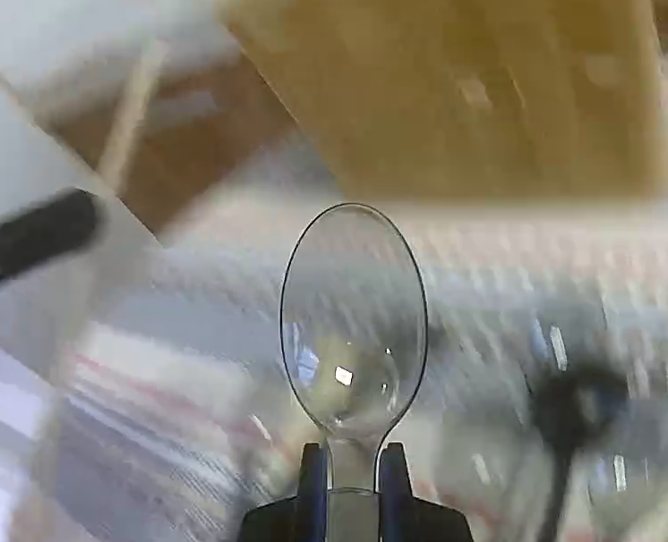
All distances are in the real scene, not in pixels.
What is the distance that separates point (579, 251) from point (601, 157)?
47 millimetres

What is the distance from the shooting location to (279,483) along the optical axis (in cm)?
24.7

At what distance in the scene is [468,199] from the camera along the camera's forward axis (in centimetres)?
28.5

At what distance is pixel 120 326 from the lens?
39.0 cm

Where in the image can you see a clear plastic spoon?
(355,323)

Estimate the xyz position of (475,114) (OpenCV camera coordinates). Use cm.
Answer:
(6.3, -7.2, 23.6)

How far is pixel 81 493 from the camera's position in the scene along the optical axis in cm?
30.7

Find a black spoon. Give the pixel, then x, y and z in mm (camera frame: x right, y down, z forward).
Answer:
(577, 412), at (98, 55, 201)

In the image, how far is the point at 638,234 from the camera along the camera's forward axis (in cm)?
23.4

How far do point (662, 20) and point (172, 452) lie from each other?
0.39 m

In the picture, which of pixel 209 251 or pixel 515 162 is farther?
pixel 209 251

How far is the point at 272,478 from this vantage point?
0.821 ft

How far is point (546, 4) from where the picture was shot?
17.6 centimetres

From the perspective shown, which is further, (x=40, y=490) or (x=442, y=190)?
(x=40, y=490)

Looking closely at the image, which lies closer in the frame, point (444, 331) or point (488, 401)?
point (488, 401)

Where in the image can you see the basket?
[474, 63]

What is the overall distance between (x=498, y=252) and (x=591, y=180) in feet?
0.20

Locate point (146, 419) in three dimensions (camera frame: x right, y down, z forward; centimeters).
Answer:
(-11.6, 8.9, 31.7)

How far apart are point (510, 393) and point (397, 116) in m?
0.14

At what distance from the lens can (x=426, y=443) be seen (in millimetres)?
225
